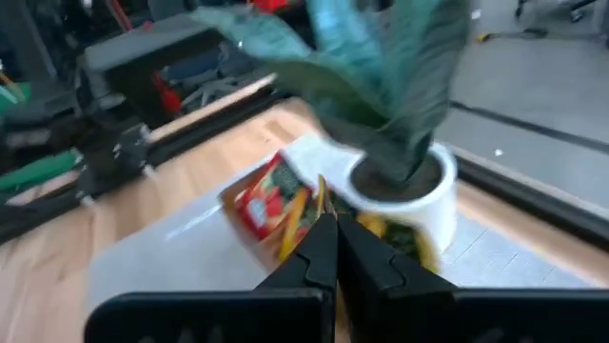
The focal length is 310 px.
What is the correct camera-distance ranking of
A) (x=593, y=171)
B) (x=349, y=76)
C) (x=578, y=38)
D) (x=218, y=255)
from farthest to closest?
(x=578, y=38)
(x=593, y=171)
(x=218, y=255)
(x=349, y=76)

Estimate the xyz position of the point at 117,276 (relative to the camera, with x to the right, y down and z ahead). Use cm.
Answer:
(-22.6, 12.2, 35.8)

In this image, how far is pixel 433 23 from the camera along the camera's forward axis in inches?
5.88

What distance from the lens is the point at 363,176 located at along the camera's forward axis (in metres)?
0.274

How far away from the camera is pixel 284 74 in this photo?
16.4 cm

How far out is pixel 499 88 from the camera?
79.04 inches

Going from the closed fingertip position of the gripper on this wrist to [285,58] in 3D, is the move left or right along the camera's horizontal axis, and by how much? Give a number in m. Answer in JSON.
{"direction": "left", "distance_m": 0.023}

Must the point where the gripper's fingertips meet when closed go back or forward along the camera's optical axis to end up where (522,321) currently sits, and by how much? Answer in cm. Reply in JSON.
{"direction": "back", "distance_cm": 7.4}

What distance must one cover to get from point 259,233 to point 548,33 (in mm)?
3089

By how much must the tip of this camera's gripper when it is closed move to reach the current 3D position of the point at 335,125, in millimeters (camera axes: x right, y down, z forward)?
(6, -49, 90)

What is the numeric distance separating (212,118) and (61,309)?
0.392 metres

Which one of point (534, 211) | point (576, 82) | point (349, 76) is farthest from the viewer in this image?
point (576, 82)

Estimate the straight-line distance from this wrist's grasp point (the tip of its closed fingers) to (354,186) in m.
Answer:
0.159

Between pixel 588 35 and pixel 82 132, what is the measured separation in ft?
10.192

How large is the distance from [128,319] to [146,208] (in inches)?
18.92

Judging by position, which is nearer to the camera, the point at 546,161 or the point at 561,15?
the point at 546,161

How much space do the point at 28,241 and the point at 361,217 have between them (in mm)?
535

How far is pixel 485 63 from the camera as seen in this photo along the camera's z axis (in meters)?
2.335

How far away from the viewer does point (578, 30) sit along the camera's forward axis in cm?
230.5

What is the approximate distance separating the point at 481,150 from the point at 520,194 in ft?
4.898

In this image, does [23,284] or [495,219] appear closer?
[495,219]

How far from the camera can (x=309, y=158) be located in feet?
1.461

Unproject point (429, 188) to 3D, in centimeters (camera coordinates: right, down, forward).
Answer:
(9.4, 1.2, 24.2)

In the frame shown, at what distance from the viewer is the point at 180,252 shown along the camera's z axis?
363mm

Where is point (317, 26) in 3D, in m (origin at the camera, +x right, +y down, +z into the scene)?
(0.005, -0.101, 0.212)

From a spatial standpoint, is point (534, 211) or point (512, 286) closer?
point (512, 286)

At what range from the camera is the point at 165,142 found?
23.11 inches
